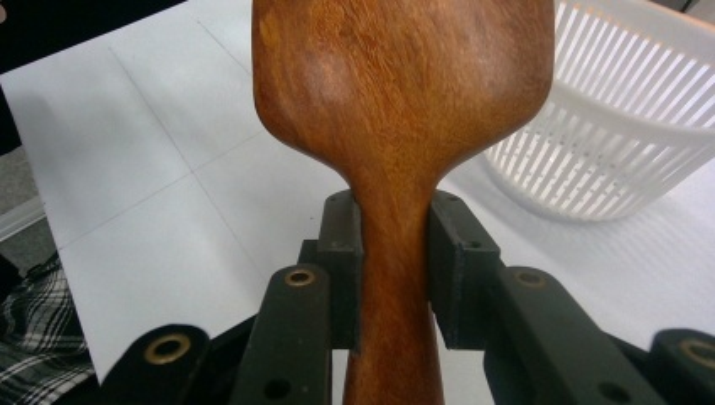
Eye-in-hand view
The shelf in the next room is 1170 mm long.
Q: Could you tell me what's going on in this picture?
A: A dark gripper is holding a brown wooden utensil with a broad, flat head by its handle above a white table, with a white slatted plastic basket behind it.
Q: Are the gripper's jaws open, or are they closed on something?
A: Closed on something
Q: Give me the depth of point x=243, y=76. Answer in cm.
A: 35.1
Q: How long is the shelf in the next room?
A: 1170 mm
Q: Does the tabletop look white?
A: Yes
